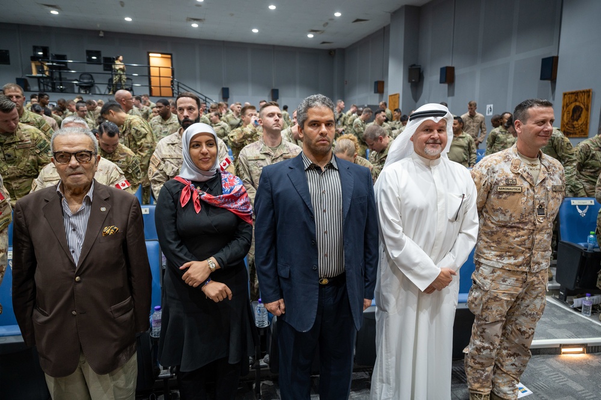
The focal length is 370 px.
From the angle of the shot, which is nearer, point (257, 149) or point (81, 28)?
point (257, 149)

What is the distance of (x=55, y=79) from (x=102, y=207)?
1324cm

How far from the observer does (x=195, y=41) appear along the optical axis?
15.2m

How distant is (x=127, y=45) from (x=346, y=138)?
1445 centimetres

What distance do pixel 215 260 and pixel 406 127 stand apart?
1214 mm

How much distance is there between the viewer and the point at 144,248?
5.51 feet

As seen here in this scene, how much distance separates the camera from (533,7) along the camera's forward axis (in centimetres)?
752

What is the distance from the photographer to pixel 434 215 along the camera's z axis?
1.91m

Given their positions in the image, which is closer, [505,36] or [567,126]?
[567,126]

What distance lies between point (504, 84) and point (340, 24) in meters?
6.38

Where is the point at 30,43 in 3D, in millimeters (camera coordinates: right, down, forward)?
(-9922, -5758, 13484)

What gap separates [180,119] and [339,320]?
2.32m

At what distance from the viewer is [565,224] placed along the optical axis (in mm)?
3703

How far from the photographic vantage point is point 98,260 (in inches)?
60.4

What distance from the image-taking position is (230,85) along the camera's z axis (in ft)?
52.1

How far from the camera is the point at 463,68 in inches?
382

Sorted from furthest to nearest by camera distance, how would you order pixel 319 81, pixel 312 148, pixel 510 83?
1. pixel 319 81
2. pixel 510 83
3. pixel 312 148

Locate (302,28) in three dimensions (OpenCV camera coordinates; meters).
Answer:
(0.07, -6.22, 13.28)

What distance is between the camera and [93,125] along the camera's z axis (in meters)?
9.00

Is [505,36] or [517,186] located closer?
[517,186]

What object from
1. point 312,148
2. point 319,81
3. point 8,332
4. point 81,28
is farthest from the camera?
point 319,81

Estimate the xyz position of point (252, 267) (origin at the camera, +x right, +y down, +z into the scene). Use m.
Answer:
(-0.40, 0.56, 3.03)

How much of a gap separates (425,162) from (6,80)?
658 inches
